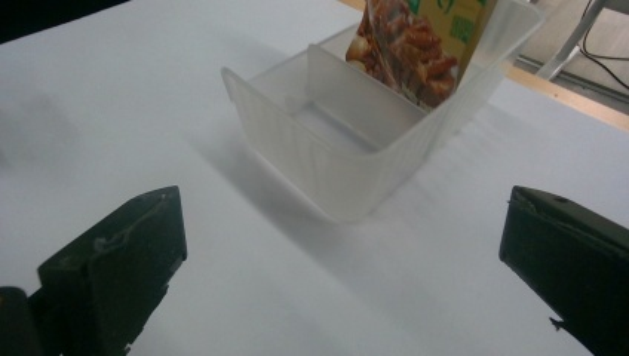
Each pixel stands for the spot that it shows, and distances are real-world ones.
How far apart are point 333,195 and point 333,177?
0.94 inches

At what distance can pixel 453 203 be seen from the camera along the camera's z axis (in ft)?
0.83

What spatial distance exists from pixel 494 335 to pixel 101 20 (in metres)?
0.54

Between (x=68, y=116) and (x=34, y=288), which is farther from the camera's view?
(x=68, y=116)

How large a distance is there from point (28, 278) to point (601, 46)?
85.13 inches

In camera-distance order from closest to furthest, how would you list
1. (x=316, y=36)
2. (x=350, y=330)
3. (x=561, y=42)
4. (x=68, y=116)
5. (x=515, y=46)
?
(x=350, y=330), (x=515, y=46), (x=68, y=116), (x=316, y=36), (x=561, y=42)

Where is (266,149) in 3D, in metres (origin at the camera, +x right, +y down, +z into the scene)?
(-0.036, -0.023, 0.251)

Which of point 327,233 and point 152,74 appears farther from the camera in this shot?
point 152,74

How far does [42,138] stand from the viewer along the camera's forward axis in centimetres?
29.7

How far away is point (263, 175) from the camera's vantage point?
0.887 ft

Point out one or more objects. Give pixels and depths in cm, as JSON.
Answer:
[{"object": "food packets", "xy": [420, 45], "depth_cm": 22.2}, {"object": "translucent plastic bin", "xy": [349, 159], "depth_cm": 16.6}]

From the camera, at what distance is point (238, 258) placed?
0.23 metres

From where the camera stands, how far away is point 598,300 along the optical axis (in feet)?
0.21

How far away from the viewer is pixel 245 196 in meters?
0.26

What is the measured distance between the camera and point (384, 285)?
21.6 cm

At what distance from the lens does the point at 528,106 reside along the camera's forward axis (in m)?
0.32

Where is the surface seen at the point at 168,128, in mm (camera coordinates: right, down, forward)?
(-137, -48, 304)

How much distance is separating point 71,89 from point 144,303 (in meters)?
0.37
